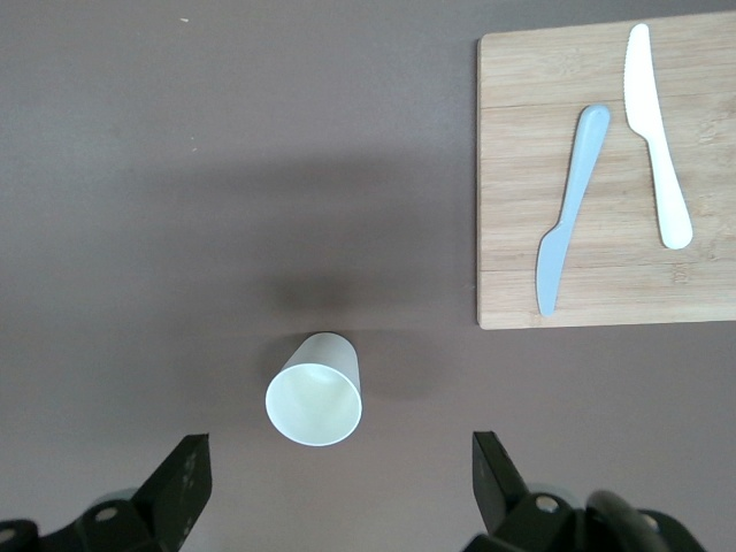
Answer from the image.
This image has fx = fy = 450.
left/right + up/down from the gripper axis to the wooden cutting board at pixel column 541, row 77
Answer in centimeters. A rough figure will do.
Right by 14 centimeters / up by 19 centimeters.
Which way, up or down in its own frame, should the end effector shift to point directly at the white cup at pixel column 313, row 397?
Down.
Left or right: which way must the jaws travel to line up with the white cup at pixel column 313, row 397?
Left.
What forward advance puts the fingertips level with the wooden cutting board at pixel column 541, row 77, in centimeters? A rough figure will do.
Approx. 20 centimeters.
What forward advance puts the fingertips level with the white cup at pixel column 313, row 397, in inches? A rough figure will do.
Approx. 9 inches.
